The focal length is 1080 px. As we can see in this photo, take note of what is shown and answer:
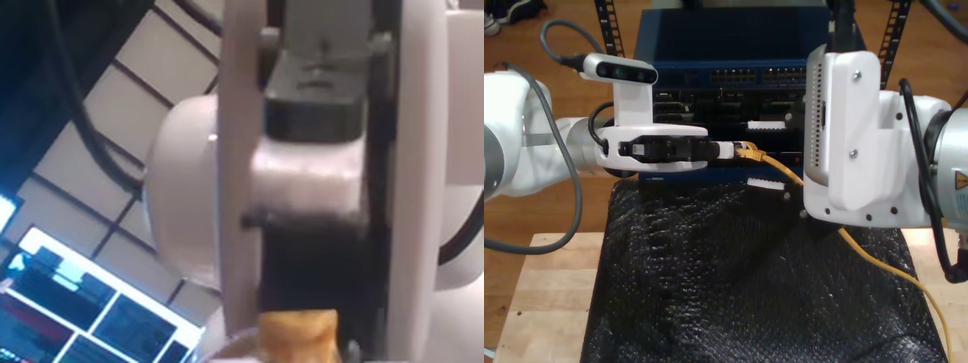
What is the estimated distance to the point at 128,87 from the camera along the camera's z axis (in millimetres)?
2727

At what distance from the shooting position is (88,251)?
2.705 m

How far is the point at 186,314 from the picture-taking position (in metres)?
2.751

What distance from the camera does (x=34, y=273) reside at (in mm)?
2415

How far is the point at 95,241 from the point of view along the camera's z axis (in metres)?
2.706

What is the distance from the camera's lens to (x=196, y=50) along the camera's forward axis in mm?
2806

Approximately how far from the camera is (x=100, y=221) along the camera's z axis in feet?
8.884

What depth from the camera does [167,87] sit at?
277.9 cm

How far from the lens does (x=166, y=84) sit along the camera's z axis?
277.8 cm
